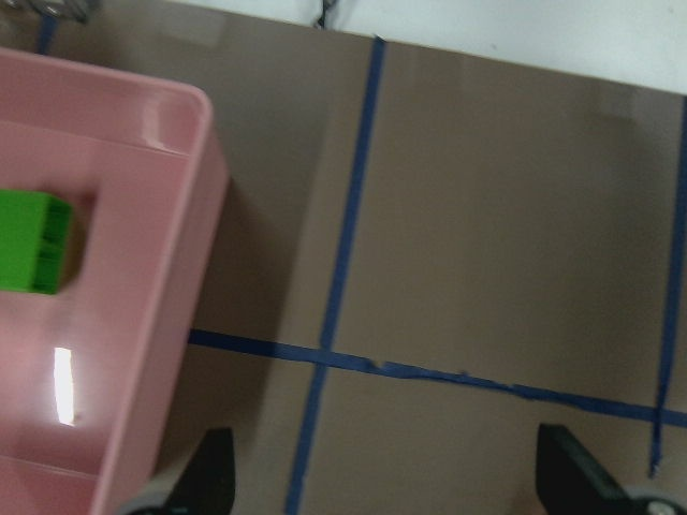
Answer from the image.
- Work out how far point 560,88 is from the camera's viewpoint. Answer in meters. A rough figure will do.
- Approximately 0.37 m.
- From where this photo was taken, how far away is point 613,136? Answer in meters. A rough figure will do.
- Approximately 0.36 m.
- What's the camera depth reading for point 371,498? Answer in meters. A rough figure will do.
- Approximately 0.33 m.
